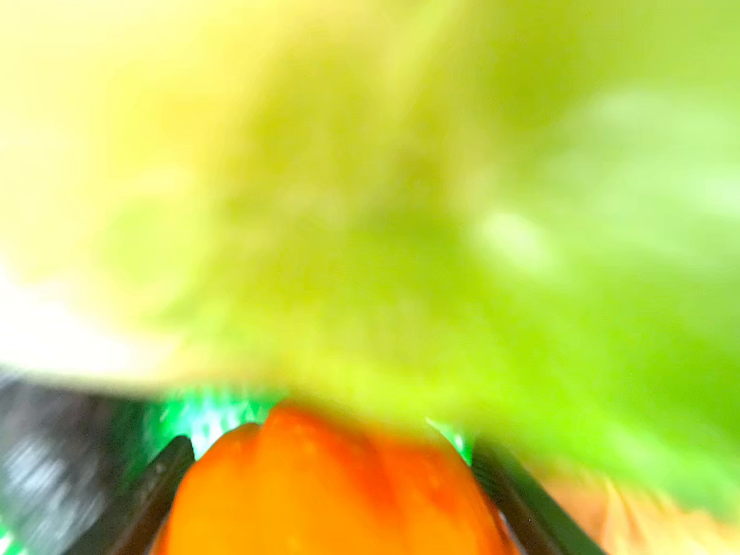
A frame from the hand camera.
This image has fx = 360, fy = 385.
The point at x=548, y=544 lies at roughly 7 cm from the camera.
The Euclidean distance from the point at x=416, y=535 to the point at x=229, y=462 measures 4 cm.
The direct distance between the point at x=548, y=544 and the point at x=48, y=543 works out to 12 cm.
